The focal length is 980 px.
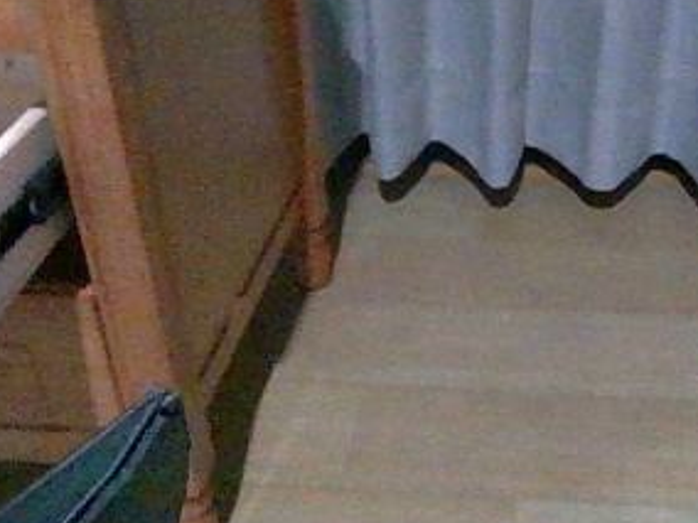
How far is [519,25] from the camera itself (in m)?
1.012

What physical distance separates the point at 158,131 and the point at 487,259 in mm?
562

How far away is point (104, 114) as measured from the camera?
1.712ft

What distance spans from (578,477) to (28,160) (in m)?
0.498

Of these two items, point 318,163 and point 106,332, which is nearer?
point 106,332

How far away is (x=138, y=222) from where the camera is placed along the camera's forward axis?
21.89 inches

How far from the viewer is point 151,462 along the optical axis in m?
0.095

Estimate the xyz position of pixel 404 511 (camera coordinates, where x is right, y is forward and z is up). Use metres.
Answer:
(0.046, 0.789, -0.198)

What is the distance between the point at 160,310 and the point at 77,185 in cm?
8.8

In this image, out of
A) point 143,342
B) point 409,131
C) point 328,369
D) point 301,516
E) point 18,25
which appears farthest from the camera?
point 409,131

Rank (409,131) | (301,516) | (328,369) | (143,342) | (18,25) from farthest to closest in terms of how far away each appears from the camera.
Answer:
(409,131) > (328,369) > (301,516) > (143,342) > (18,25)

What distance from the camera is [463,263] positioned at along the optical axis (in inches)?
41.95

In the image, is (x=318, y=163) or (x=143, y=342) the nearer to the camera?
(x=143, y=342)

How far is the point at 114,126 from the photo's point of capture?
1.725 ft

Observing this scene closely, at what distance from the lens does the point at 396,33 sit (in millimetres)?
1036

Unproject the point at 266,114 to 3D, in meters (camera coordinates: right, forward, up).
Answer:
(-0.064, 0.797, 0.119)

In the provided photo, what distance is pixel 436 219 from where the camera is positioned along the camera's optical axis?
1.136m

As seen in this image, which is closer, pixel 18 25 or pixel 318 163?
pixel 18 25

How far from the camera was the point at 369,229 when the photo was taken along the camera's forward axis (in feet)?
3.713

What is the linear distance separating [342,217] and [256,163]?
386 mm

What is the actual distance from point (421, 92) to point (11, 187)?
64.9cm

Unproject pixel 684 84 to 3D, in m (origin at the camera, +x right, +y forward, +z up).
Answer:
(0.374, 1.047, 0.198)

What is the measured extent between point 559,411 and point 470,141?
37.5 cm
